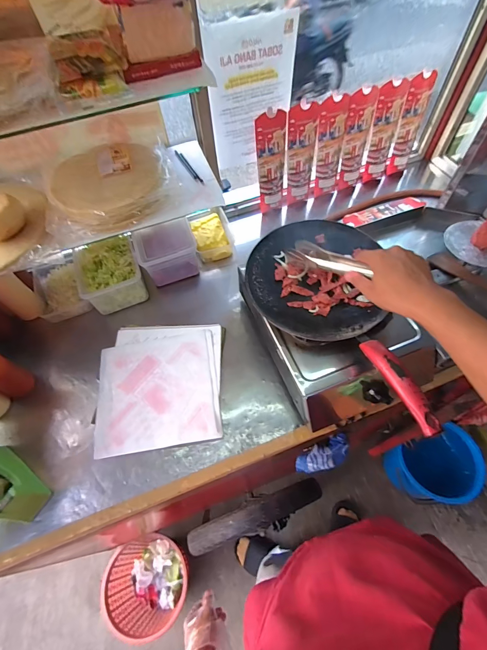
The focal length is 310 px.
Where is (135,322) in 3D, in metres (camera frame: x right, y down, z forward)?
(-0.299, -0.008, 0.845)

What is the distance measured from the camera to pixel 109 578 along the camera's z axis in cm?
110.4

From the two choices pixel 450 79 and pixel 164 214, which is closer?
pixel 164 214

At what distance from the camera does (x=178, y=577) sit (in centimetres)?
121.2

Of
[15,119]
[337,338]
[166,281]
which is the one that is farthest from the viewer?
[166,281]

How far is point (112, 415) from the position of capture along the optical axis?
64.4cm

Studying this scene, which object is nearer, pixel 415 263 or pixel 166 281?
pixel 415 263

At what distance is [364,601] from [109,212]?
2.150 ft

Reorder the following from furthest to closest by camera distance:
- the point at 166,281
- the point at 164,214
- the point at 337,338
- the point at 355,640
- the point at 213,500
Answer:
the point at 213,500 → the point at 166,281 → the point at 164,214 → the point at 337,338 → the point at 355,640

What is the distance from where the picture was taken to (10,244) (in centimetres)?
57.1

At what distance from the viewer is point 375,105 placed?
825 mm

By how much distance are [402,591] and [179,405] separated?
46.7cm

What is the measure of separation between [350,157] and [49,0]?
754 millimetres

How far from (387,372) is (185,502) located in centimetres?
97.2

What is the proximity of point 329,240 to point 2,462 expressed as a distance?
2.551 feet

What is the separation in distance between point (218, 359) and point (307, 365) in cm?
21.9

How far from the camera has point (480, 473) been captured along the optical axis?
1.159m

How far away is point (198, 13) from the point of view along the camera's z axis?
1.868 feet

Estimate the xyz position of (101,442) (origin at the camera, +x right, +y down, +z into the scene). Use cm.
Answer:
(-28.6, 23.6, 61.9)

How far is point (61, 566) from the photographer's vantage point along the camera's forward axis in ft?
4.430

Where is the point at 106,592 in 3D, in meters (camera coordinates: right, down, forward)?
(-0.487, 0.947, 1.087)

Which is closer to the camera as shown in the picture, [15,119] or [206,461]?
[15,119]

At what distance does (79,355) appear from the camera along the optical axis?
760 mm
